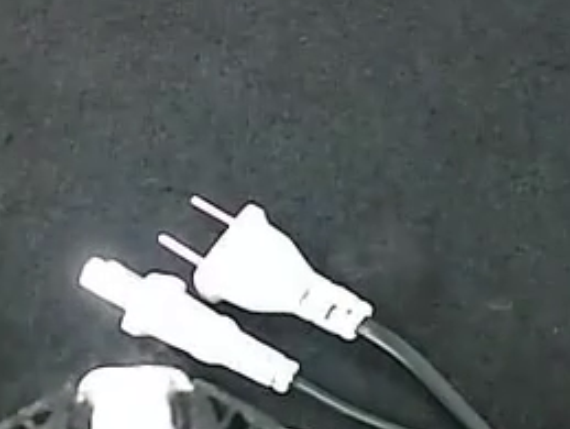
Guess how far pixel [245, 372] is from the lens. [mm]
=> About 216 mm.
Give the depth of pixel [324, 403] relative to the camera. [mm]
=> It's 213 mm away.
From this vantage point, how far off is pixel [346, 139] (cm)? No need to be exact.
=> About 24 cm.
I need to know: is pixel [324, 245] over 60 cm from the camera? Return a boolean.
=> false
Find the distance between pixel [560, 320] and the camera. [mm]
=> The camera is 218 mm from pixel [560, 320].
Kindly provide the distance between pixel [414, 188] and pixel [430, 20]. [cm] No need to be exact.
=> approx 4 cm
